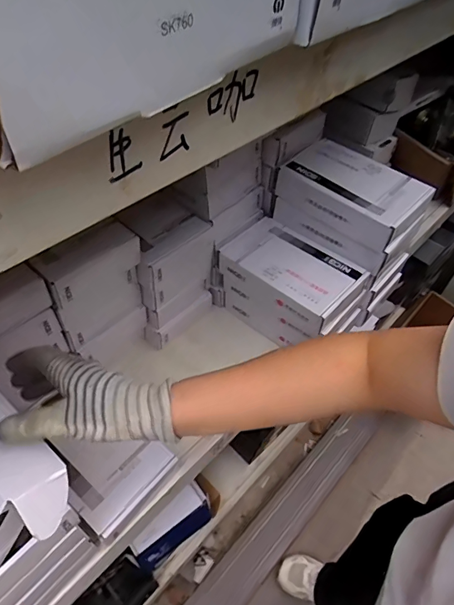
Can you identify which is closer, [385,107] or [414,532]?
[414,532]

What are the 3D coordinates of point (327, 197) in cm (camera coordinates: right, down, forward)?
(14.7, -15.3, 62.7)

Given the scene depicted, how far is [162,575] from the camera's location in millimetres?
1019

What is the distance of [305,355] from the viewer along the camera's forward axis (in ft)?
1.25

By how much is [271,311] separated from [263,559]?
944 mm

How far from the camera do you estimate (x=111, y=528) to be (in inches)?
19.81

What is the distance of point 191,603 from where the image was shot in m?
1.17

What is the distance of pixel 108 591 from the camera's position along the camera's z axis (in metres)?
0.92

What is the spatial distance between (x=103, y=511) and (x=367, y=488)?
111.2cm

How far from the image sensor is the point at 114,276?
56.9cm

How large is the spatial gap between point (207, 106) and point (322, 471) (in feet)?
4.51

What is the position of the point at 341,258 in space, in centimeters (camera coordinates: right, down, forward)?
(17.9, -6.9, 66.9)

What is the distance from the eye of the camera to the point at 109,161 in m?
0.19

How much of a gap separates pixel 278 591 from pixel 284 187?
3.644 ft

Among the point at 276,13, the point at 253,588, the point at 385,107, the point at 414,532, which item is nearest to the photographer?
the point at 276,13

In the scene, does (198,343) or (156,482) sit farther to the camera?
(198,343)

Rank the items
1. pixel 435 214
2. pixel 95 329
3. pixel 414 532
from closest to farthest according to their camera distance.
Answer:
pixel 414 532 → pixel 95 329 → pixel 435 214

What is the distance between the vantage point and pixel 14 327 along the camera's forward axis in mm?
494

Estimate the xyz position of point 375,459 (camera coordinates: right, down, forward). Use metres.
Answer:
(0.474, 0.499, 1.368)

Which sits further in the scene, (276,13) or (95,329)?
(95,329)

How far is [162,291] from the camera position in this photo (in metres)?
0.63

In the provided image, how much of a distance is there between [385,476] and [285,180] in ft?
3.60

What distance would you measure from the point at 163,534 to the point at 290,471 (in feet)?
1.88
